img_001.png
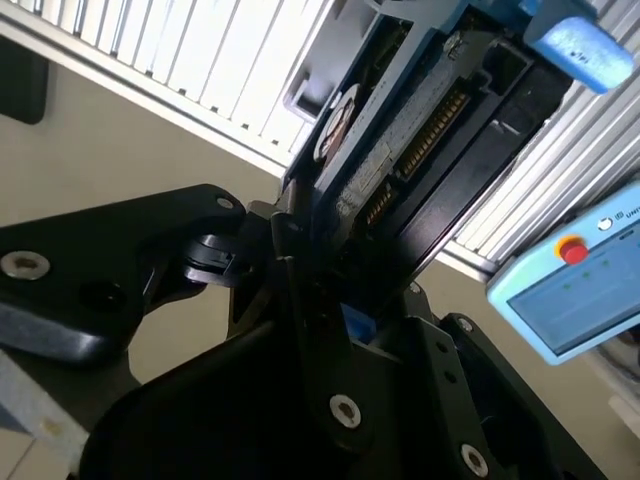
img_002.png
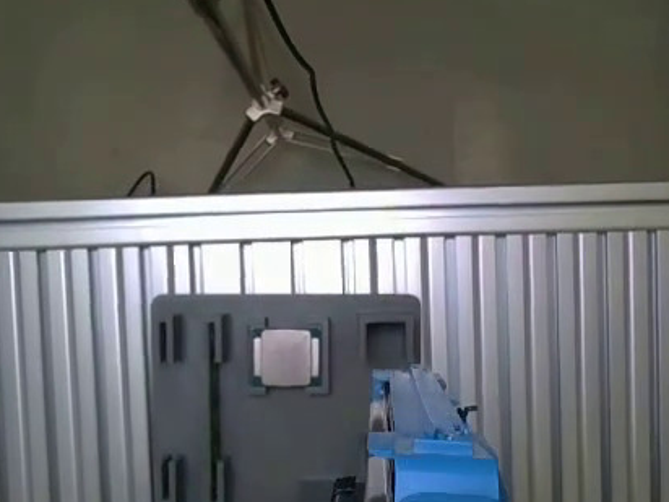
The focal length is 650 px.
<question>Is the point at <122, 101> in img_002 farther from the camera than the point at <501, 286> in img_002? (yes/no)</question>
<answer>yes</answer>
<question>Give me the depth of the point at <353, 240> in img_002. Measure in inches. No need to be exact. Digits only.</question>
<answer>20</answer>
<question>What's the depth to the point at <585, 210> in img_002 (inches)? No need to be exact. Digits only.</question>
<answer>20</answer>
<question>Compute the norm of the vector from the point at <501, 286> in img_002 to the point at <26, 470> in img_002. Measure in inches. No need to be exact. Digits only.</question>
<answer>16</answer>
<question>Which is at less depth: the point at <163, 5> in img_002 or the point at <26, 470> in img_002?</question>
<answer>point at <26, 470> in img_002</answer>
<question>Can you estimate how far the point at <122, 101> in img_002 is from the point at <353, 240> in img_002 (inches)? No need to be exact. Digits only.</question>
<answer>41</answer>
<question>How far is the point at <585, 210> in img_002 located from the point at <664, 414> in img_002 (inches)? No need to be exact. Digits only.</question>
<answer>7</answer>
